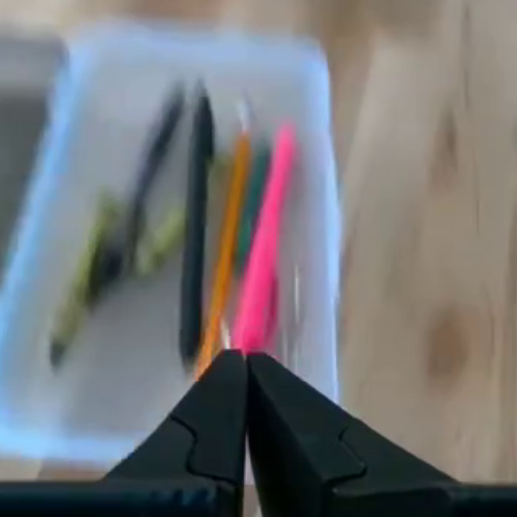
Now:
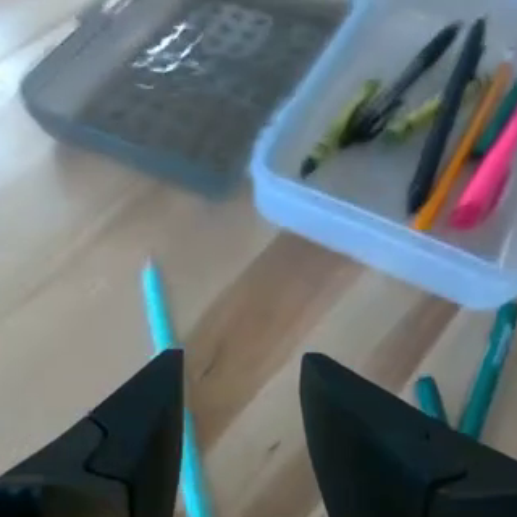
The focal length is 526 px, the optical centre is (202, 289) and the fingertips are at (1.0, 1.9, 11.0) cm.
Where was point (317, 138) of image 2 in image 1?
[58, 302]
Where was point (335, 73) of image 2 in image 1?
[57, 208]
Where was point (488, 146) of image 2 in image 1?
[249, 242]
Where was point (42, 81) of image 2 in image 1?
out of view
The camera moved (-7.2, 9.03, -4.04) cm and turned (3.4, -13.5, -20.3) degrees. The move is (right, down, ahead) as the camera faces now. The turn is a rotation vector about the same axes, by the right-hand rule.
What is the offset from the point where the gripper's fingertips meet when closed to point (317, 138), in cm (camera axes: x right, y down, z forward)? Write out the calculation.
Same point in image 1: (58, 302)
Lens distortion: small
Corrected for the turn = (58, 302) rotated by (-3.4, 13.5, 20.3) degrees = (182, 304)
Shift in y = 304 - 138 = 166 px
Pixels from centre = 304 - 289 = 15 px
Depth = (focal length * move down - pixels from centre * move ahead) / shift = (526 * 9.03 - 15 * (-4.04)) / 166 = (4749.78 - (-60.6)) / 166 = 4810.38 / 166 = 29.0 cm
Right of the camera = (x - centre x) * depth / focal length = (317 - 202) * 29.0 / 526 = 6.3 cm
Down from the camera = (y - centre y) * depth / focal length = (138 - 289) * 29.0 / 526 = -8.3 cm
From the fingertips = (right, down, depth) - fingertips = (6.3, -8.3, 29.0) - (1.0, 1.9, 11.0) = (5.3, -10.2, 18.0) cm
If I closed now, would that point be between the fingertips? no
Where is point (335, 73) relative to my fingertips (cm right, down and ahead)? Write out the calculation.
Same point in image 1: (57, 208)
Lens distortion: small
Corrected for the turn = (57, 208) rotated by (-3.4, 13.5, 20.3) degrees = (213, 219)
Shift in y = 219 - 73 = 146 px
Pixels from centre = 219 - 289 = -70 px
Depth = (focal length * move down - pixels from centre * move ahead) / shift = (526 * 9.03 - (-70) * (-4.04)) / 146 = (4749.78 - 282.8) / 146 = 4466.98 / 146 = 30.6 cm
Right of the camera = (x - centre x) * depth / focal length = (335 - 202) * 30.6 / 526 = 7.7 cm
Down from the camera = (y - centre y) * depth / focal length = (73 - 289) * 30.6 / 526 = -12.6 cm
From the fingertips = (right, down, depth) - fingertips = (7.7, -12.6, 30.6) - (1.0, 1.9, 11.0) = (6.7, -14.5, 19.6) cm
If I closed now, would that point be between the fingertips? no
